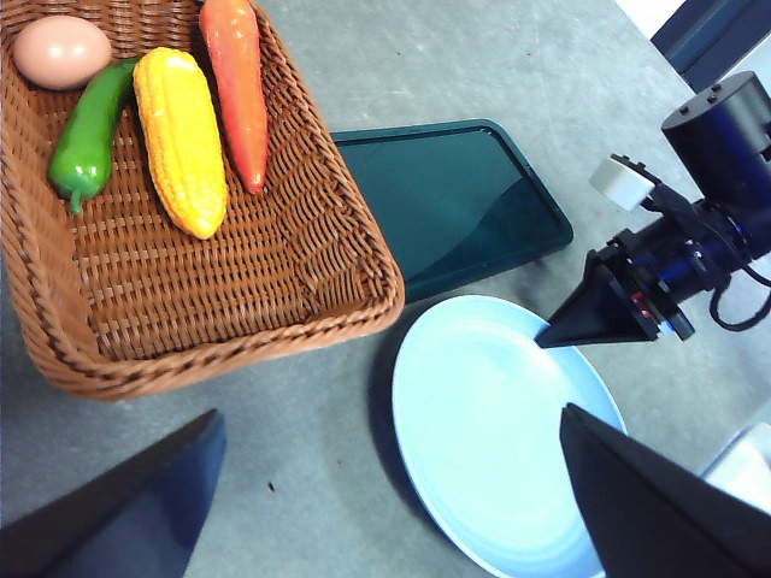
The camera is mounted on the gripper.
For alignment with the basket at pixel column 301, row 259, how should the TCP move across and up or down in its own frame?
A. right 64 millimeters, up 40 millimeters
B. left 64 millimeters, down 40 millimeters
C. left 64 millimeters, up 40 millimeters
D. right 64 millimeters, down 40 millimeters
B.
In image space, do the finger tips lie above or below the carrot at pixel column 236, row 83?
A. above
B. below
B.
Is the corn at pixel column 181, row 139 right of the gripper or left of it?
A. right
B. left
B.
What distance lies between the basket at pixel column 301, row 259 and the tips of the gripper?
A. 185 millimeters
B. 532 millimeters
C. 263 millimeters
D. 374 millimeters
C.
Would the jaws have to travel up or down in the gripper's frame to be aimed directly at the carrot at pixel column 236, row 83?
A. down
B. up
B.
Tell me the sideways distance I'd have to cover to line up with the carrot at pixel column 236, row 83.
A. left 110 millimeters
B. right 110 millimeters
A.
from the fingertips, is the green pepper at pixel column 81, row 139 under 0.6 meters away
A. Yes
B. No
A.
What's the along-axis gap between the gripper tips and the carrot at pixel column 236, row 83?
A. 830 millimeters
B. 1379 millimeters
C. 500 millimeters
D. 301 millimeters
D.
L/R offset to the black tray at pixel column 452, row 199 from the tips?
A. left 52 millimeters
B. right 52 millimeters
B.
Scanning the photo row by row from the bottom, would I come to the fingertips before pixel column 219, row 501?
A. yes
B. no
B.
